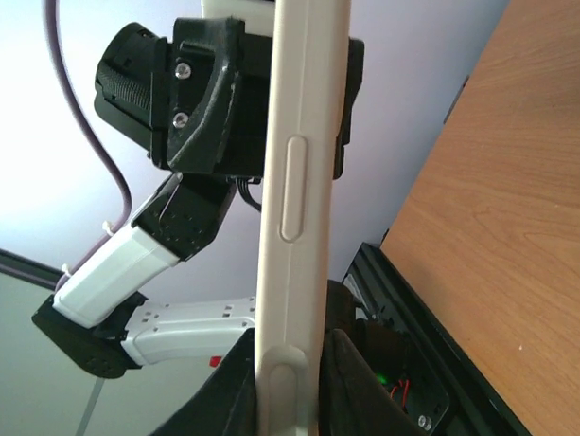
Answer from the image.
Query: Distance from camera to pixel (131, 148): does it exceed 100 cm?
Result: no
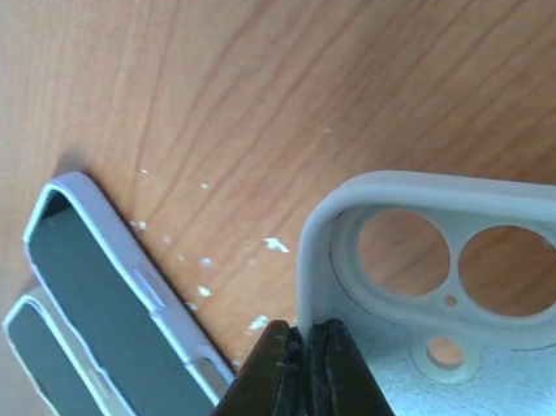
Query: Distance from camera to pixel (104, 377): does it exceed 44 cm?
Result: no
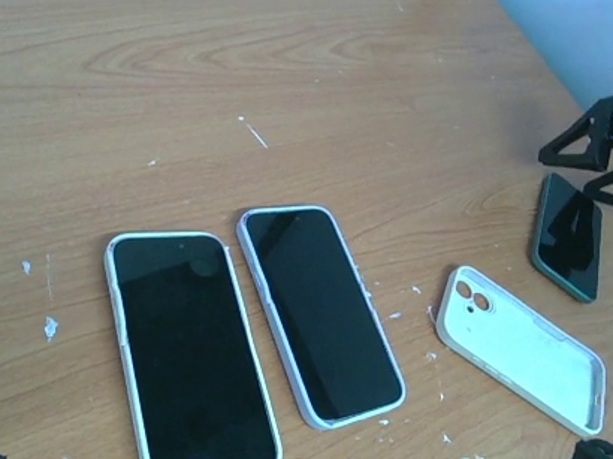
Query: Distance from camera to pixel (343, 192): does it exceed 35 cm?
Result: yes
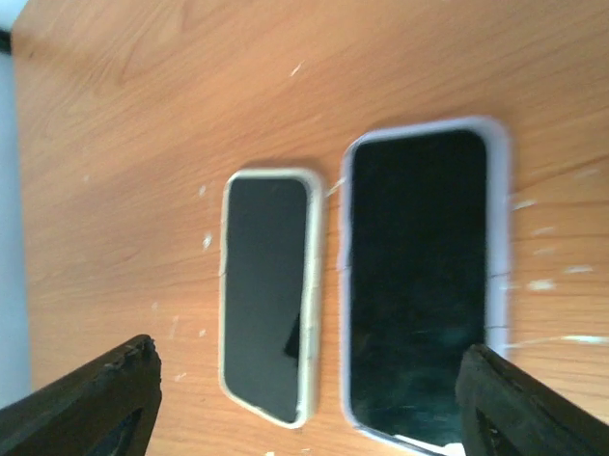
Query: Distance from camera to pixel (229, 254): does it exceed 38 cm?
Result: no
